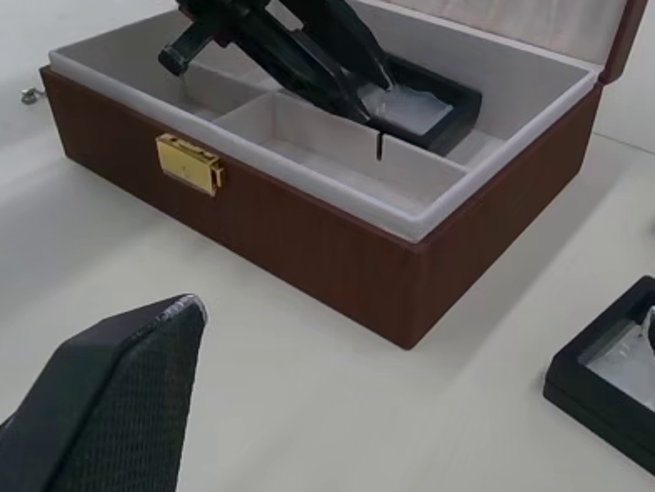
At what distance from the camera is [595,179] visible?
344 millimetres

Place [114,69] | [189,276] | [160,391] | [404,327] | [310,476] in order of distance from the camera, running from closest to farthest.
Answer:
[160,391] < [310,476] < [404,327] < [189,276] < [114,69]

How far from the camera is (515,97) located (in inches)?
13.73

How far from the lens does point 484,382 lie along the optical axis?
23.9cm

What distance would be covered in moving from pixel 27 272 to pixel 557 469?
0.23 meters

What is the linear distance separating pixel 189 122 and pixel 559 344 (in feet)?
0.58

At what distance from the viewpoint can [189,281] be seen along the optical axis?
0.937ft

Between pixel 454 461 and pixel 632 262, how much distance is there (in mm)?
142

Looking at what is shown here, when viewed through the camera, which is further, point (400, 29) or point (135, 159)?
point (400, 29)

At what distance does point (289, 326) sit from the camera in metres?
0.26

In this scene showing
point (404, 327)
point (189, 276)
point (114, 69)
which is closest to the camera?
point (404, 327)

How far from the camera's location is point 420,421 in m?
0.23

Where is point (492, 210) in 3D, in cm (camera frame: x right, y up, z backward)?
(6.7, 1.4, -26.2)

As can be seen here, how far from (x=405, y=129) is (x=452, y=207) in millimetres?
110

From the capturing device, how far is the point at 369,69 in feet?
1.13

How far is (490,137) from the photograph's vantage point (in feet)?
1.21

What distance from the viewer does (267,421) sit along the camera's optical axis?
8.98 inches

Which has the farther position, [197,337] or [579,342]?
[579,342]

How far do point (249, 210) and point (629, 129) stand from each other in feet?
0.82

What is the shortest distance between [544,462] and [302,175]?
134 millimetres

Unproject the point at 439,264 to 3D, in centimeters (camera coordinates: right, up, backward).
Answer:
(4.1, -0.7, -23.9)

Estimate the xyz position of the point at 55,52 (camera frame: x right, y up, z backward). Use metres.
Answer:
(-0.129, 0.092, -0.321)

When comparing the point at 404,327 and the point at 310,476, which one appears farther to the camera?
the point at 404,327
